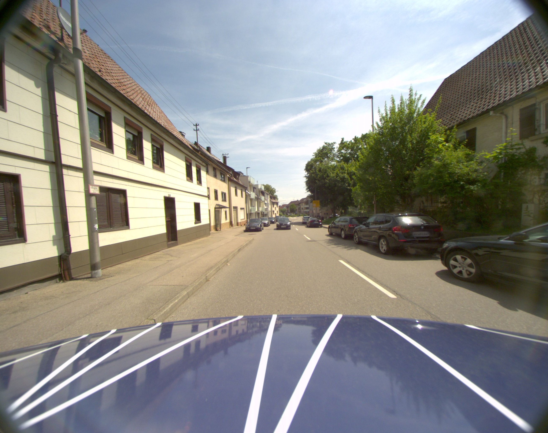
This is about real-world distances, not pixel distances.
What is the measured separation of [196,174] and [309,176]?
124 feet

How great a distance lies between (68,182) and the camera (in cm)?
439

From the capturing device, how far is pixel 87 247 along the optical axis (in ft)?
15.6

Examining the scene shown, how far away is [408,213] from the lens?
39.1 feet

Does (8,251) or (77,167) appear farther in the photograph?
(77,167)

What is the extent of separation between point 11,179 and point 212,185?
1546 cm

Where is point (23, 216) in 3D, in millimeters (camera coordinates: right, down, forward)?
(-4684, -34, 3579)

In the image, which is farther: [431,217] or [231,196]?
[231,196]

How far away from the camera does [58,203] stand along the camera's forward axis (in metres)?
4.04

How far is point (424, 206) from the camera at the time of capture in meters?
12.1

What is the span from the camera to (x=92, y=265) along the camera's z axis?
4.34m

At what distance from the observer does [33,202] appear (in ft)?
12.3

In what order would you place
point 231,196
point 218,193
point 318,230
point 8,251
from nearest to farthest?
1. point 8,251
2. point 218,193
3. point 318,230
4. point 231,196

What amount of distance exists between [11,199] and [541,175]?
47.6 ft

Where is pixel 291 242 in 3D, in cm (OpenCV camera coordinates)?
(104, 154, 1250)

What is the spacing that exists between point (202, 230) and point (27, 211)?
895 centimetres

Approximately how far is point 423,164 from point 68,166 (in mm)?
13877

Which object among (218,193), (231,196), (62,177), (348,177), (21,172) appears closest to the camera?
(21,172)

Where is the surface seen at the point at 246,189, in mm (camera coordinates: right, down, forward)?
(-5027, -5102, 33927)

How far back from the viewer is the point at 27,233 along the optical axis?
144 inches

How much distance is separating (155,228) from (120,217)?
1.71 meters

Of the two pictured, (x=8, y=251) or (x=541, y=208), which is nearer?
(x=8, y=251)

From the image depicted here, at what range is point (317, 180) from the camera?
117 ft
